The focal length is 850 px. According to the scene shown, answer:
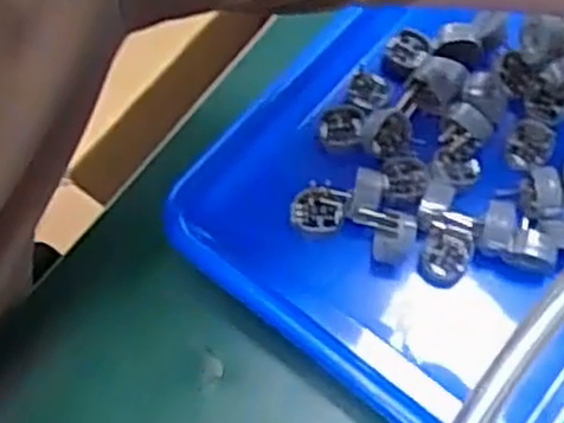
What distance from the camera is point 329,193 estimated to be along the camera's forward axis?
467 millimetres

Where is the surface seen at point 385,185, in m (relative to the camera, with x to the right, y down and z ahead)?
(0.057, -0.014, 0.468)

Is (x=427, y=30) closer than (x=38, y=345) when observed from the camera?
No

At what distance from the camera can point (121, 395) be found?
0.444 meters

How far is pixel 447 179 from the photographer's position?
0.466 metres

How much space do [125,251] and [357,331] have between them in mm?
135

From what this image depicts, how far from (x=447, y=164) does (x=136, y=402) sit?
210 mm

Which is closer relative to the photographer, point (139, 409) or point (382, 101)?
point (139, 409)

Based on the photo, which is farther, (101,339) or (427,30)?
(427,30)

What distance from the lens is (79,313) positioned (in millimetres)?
460

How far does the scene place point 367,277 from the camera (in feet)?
1.520

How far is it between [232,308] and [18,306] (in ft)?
0.372

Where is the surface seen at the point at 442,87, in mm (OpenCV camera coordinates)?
(92, -71, 484)

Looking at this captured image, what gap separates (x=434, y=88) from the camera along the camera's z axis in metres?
0.484

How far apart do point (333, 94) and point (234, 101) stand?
5.8cm

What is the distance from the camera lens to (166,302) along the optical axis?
0.458 metres

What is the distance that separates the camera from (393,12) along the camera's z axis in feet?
1.617

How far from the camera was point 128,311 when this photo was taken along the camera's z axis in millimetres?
458

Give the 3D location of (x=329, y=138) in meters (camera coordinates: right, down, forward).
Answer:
(0.028, -0.042, 0.486)

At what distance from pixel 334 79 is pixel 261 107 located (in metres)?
0.046

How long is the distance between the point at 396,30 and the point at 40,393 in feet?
0.924
